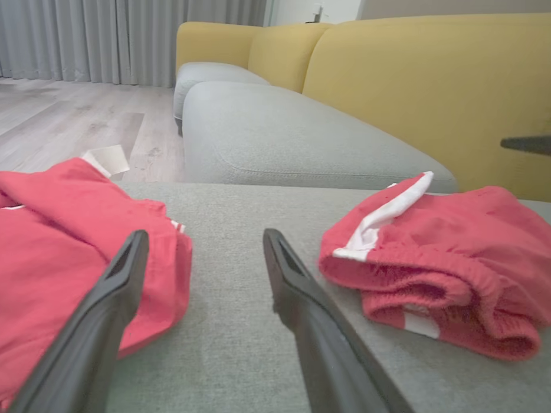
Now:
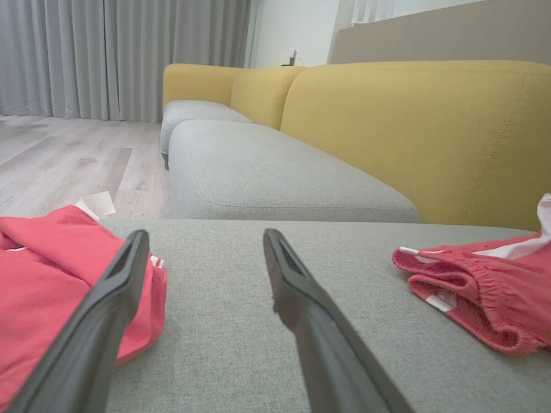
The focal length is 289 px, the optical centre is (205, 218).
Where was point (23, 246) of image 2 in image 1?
[21, 204]
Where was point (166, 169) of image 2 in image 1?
[180, 135]
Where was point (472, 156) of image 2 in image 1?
[525, 121]
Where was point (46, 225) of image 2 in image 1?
[48, 180]
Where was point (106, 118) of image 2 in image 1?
[117, 82]
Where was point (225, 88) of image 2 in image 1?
[242, 49]
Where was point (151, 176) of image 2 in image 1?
[164, 143]
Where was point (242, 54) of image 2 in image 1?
[261, 11]
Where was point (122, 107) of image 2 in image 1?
[134, 71]
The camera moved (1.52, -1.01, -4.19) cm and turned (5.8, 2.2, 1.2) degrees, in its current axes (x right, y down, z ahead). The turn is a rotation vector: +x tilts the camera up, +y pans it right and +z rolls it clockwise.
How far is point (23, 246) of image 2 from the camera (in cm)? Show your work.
In image 1: (21, 204)
Lens distortion: small
Corrected for the turn = (21, 204) rotated by (-5.8, -2.2, -1.2) degrees = (5, 237)
Shift in x = 5 - 23 = -18 px
Pixels from centre = 5 - 205 = -200 px
Depth = (focal length × move right - pixels from centre × move ahead) / shift = (289 × 1.52 - (-200) × (-4.19)) / (-18) = (439.28 - 838) / (-18) = -398.72 / (-18) = 22.2 cm
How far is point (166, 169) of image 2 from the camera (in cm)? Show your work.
In image 1: (180, 135)
Lens distortion: small
Corrected for the turn = (180, 135) rotated by (-5.8, -2.2, -1.2) degrees = (168, 166)
Shift in y = 166 - 169 = -3 px, too small to triangulate
Depth ≈ 184.8 cm
